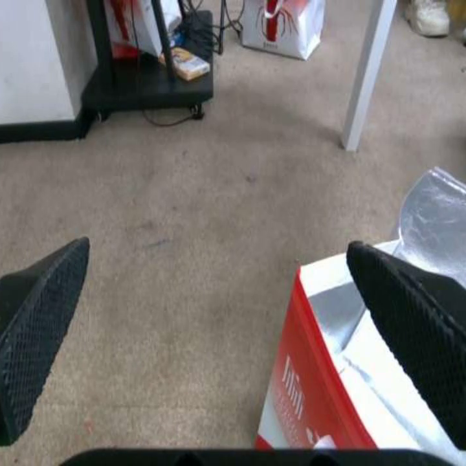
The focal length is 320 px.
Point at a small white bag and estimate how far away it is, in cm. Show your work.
Position in the image: (278, 26)
Endpoints: (243, 30), (321, 30)
Size in pixels = 321 - 243 = 78 px
True size ~ 32.1 cm
Depth = focal length * true size / size in pixels = 320 * 32.1 / 78 = 131.7 cm
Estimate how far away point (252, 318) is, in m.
0.565
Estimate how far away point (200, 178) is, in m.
0.820
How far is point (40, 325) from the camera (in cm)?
8.2
